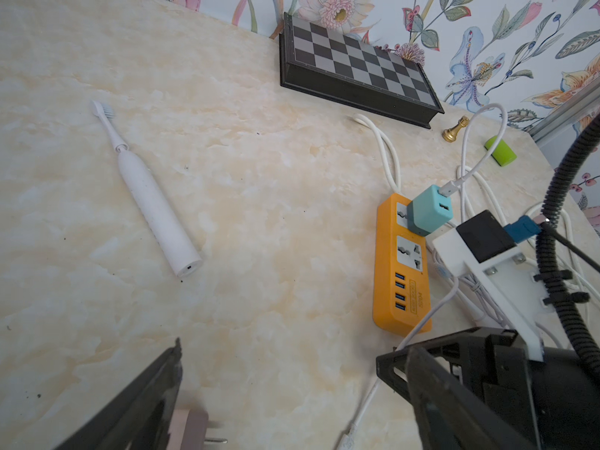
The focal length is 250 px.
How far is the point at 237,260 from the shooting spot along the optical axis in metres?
0.252

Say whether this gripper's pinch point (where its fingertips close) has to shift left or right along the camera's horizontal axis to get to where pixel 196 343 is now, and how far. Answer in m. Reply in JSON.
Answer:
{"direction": "left", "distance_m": 0.084}

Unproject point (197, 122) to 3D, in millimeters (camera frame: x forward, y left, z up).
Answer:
(318, 131, 123)

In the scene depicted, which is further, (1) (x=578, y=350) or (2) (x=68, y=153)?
(2) (x=68, y=153)

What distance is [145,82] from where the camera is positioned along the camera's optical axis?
0.320 meters

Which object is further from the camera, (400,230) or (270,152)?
(270,152)

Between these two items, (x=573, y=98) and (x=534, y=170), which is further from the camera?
(x=573, y=98)

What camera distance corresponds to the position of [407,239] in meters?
0.300

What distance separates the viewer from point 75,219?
22.1 cm

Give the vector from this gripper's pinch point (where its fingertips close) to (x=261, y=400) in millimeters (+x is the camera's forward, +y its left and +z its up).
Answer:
(110, 30, -85)

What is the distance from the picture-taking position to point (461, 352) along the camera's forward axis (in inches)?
6.27

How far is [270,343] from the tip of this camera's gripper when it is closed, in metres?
0.144

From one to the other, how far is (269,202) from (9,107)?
0.277 meters

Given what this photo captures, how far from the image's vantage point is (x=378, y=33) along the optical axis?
50.6 cm

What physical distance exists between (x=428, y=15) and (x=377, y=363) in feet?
1.934

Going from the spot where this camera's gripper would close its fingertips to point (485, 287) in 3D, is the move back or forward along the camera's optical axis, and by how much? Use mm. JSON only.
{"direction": "forward", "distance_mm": 72}

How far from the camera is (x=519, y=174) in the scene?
0.550 meters

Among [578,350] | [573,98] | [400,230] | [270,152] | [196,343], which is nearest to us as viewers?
[578,350]

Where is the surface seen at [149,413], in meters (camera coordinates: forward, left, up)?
(0.076, 0.045, -0.053)

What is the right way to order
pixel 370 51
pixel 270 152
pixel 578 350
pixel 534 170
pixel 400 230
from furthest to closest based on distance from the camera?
pixel 534 170
pixel 370 51
pixel 270 152
pixel 400 230
pixel 578 350

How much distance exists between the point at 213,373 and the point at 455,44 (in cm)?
69.9

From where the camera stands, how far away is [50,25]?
312 millimetres

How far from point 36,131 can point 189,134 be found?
142 millimetres

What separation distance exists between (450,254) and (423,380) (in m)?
0.121

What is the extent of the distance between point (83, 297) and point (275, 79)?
38.0 cm

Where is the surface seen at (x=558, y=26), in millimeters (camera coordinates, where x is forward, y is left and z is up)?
(514, -526, 379)

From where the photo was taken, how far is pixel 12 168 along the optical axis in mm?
222
